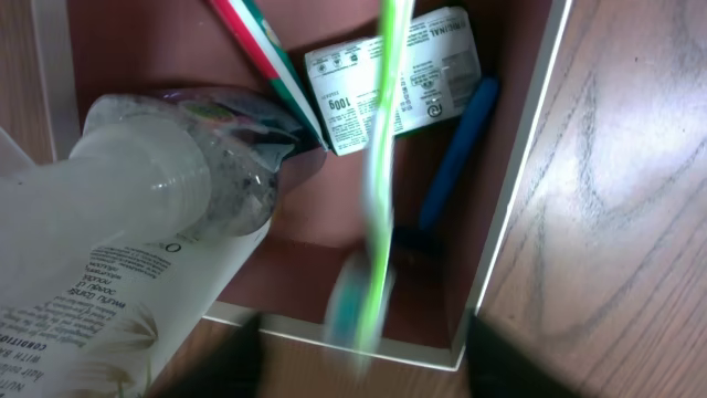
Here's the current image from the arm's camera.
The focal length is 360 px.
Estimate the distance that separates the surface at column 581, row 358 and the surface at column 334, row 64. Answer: 26.0 cm
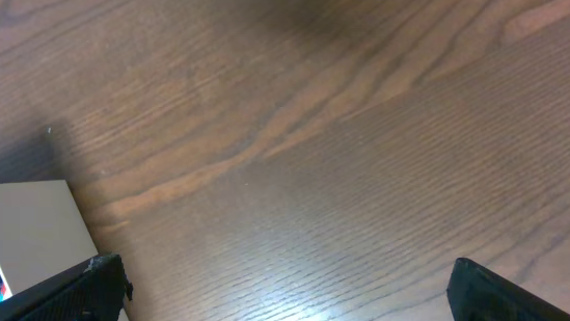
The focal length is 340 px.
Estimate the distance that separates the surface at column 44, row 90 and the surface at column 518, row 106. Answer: 43.4 cm
